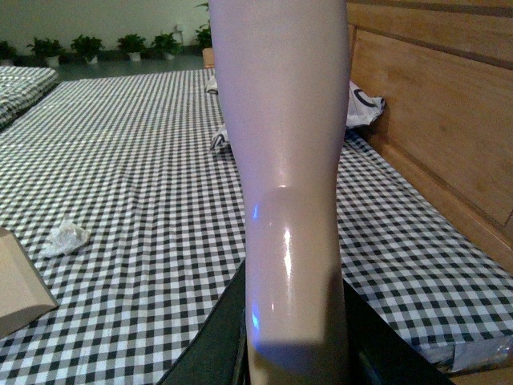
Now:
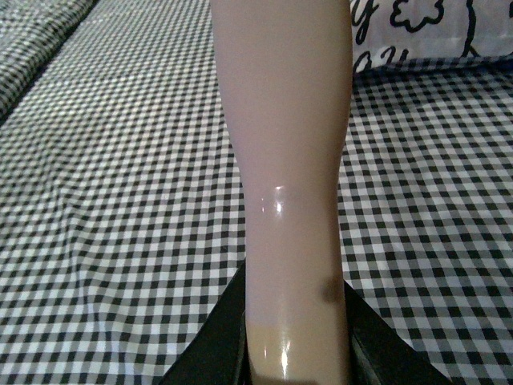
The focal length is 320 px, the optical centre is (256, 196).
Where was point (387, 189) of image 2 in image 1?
hidden
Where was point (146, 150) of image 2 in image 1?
[99, 185]
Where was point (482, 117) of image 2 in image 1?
hidden
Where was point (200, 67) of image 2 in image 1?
[142, 137]
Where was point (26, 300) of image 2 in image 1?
out of view
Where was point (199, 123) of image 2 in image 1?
[143, 169]
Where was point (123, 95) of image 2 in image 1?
[76, 153]
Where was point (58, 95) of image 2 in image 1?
[12, 153]
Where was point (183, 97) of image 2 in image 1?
[129, 154]
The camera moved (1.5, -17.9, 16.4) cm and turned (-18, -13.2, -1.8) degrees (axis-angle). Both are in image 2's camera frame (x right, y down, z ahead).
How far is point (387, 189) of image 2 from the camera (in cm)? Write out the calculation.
In image 1: hidden, so can't triangulate
Depth ≈ 41.1 cm
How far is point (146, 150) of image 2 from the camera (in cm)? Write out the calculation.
In image 1: (99, 185)
Lens distortion: small
Without the rotation = (99, 185) rotated by (18, 13.2, 1.8) degrees = (178, 81)
Shift in y = 81 - 150 = -69 px
Pixels from centre = 81 - 196 = -115 px
Depth = (focal length × move down - pixels from centre × move ahead) / shift = (320 × (-17.9) - (-115) × 16.4) / (-69) = (-5728 - (-1886)) / (-69) = -3842 / (-69) = 55.7 cm
